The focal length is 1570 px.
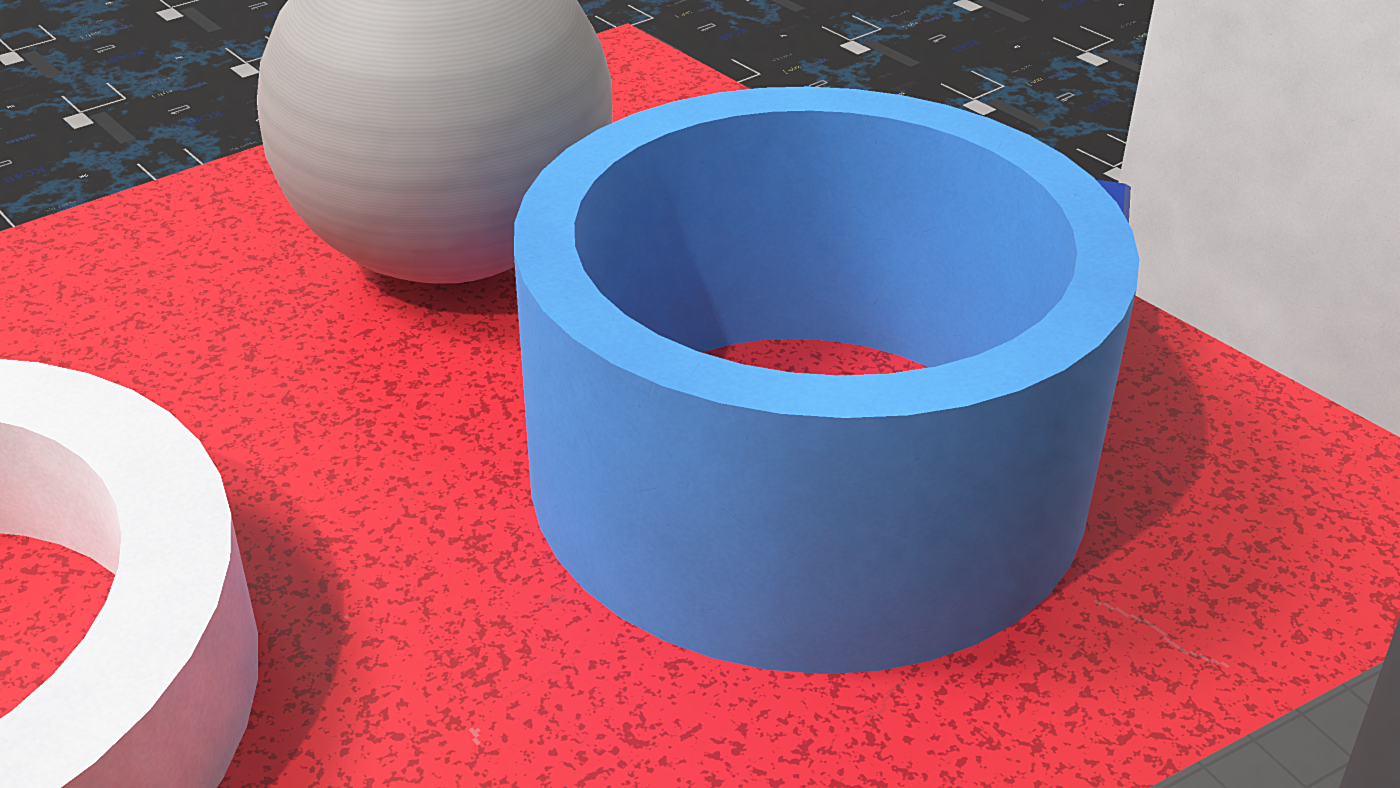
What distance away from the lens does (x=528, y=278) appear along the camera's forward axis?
0.745ft

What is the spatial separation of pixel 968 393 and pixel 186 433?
11.6 cm

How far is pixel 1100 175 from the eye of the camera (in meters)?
1.957

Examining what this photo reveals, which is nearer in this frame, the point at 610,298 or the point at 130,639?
the point at 130,639

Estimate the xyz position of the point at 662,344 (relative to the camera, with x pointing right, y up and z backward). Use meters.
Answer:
(-0.005, 0.007, -0.215)

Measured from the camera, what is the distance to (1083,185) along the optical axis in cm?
25.0

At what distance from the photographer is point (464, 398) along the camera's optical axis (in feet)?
0.929

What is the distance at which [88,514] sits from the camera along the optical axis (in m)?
0.241

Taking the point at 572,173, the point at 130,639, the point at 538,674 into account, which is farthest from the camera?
the point at 572,173

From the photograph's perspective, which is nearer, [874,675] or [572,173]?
[874,675]

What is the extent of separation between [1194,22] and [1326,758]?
0.421m

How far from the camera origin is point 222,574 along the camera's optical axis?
0.696ft

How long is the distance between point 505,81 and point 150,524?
9.8 cm

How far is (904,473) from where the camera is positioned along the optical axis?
20.9cm

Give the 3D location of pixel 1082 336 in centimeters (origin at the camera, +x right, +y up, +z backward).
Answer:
(5.3, 0.8, -21.7)

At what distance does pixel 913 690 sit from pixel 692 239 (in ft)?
0.302

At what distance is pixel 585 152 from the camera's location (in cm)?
25.7

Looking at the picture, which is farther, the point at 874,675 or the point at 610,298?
the point at 610,298

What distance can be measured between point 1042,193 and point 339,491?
12.5 centimetres

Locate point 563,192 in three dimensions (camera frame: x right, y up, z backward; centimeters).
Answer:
(-2.1, 3.2, -24.7)

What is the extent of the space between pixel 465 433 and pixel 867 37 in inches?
81.91

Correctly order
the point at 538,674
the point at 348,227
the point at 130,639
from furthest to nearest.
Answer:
the point at 348,227, the point at 538,674, the point at 130,639

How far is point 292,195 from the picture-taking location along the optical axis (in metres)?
0.288
